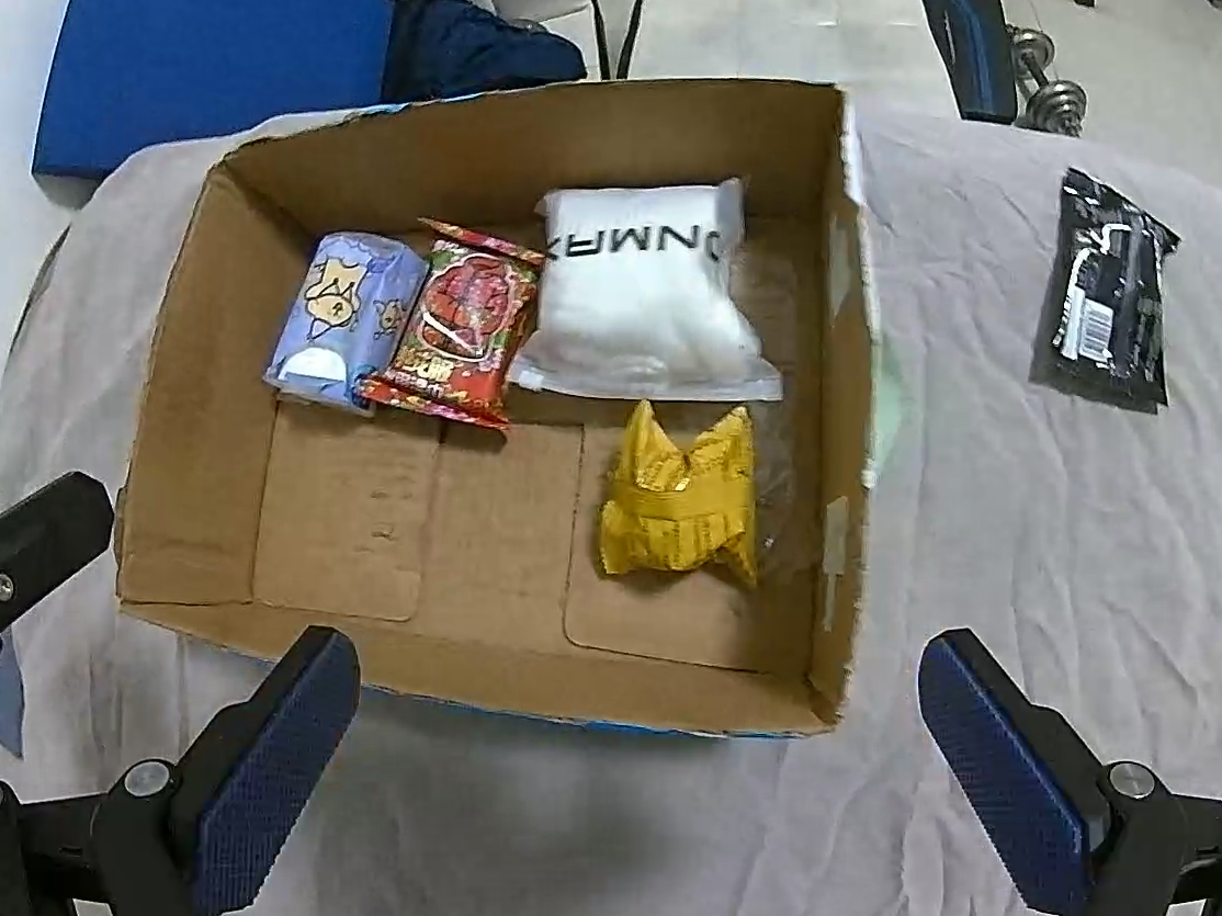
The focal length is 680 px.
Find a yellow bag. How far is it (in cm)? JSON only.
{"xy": [675, 508], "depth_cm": 27.5}
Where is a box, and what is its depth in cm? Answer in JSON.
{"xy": [267, 518], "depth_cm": 37.0}
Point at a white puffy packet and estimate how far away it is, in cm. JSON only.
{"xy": [638, 315], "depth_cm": 29.5}
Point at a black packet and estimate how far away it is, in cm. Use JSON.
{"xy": [1108, 309], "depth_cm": 30.0}
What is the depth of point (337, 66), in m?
0.676
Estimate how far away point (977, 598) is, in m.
0.302
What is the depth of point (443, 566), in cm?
34.6
